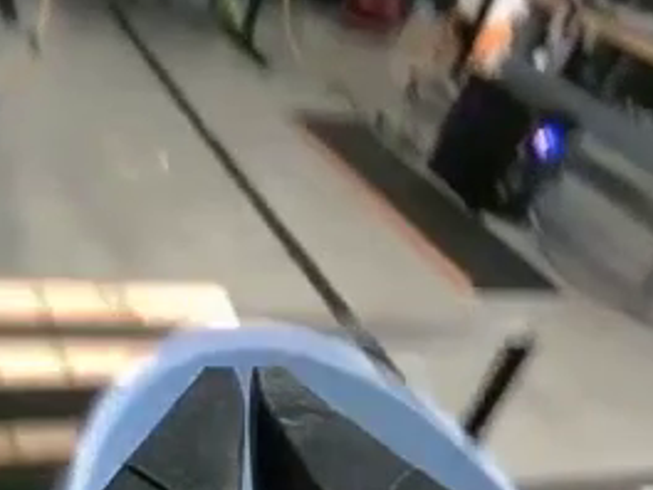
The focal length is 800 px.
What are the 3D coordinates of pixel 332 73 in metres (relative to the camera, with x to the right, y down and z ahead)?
(0.014, -0.903, 4.362)

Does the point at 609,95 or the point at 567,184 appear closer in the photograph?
the point at 609,95

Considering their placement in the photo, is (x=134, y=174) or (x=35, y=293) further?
(x=134, y=174)

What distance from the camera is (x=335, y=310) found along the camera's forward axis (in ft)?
7.507

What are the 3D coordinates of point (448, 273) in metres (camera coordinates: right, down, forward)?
(0.381, 0.095, 2.709)

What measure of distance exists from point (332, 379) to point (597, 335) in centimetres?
259.4

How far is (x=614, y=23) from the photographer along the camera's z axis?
3.059 metres

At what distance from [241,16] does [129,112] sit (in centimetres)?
148.9

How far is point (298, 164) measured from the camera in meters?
3.114

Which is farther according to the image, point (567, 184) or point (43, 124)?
point (567, 184)

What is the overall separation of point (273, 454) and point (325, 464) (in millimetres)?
12

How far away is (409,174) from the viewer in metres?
3.418

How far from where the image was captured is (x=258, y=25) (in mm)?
4723

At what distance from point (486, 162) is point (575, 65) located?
54.1 centimetres

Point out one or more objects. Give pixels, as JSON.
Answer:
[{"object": "grey-blue bowl", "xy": [389, 414]}]

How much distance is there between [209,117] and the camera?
10.688 feet

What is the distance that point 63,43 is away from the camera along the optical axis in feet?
11.359

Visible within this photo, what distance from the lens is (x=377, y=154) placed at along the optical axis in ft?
11.523
